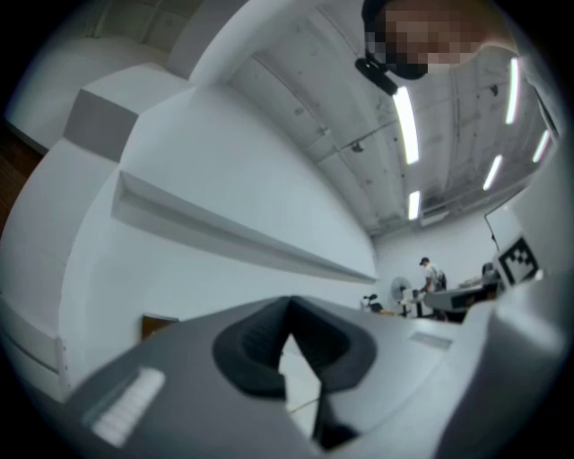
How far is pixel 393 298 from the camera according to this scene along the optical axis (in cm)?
313.4

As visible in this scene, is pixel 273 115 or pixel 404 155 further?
pixel 404 155

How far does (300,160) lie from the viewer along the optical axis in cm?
162.8

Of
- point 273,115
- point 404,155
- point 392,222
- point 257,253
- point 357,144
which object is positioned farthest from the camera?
point 392,222

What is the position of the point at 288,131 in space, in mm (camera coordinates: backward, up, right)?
(-1605, 1342, 7)

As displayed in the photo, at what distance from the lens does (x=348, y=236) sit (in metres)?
2.09

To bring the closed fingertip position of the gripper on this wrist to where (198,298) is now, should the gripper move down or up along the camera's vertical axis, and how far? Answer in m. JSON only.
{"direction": "down", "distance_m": 0.272}

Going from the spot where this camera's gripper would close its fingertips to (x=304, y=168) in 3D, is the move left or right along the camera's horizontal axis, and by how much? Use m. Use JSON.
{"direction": "right", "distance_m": 0.204}

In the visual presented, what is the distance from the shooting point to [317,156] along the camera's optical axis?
6.338 feet

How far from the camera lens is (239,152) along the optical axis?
83.2 cm

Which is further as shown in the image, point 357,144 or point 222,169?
point 357,144

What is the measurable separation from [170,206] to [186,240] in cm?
18.4

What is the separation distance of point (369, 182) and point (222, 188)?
294.9 cm

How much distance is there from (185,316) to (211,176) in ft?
2.27

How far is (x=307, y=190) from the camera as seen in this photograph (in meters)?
1.44

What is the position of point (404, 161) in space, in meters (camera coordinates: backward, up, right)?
(-2.036, 1.363, 2.351)

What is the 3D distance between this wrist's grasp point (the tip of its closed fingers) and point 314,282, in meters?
1.27

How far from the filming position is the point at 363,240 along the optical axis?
309.1cm

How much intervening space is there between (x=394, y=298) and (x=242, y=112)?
17.100 ft

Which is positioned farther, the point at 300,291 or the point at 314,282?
the point at 314,282

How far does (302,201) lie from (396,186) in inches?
111.23

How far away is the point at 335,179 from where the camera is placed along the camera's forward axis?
234.3 centimetres

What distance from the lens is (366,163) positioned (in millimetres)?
2186

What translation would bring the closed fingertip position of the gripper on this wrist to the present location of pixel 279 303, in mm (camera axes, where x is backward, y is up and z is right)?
(7, -8, -15)

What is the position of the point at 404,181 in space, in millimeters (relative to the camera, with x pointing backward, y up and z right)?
(-2456, 1111, 2684)

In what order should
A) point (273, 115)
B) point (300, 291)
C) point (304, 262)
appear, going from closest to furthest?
point (300, 291) → point (304, 262) → point (273, 115)

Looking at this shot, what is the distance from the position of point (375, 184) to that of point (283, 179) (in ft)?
8.22
